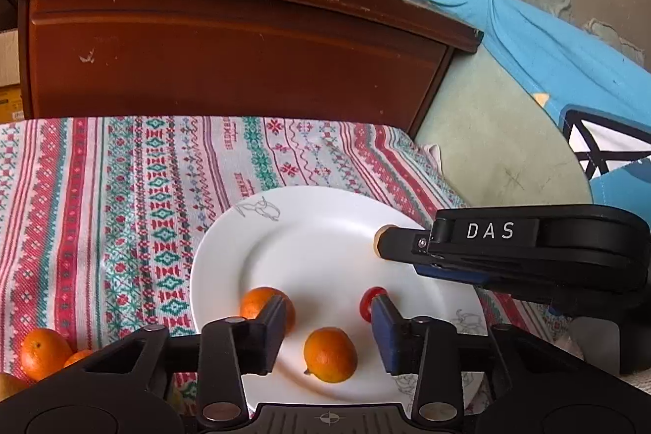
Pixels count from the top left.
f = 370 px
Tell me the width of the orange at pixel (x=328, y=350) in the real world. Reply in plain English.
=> About 0.027 m.
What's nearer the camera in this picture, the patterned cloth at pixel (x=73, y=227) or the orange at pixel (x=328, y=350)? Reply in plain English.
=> The orange.
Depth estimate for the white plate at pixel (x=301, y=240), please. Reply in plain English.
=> Roughly 0.266 m.
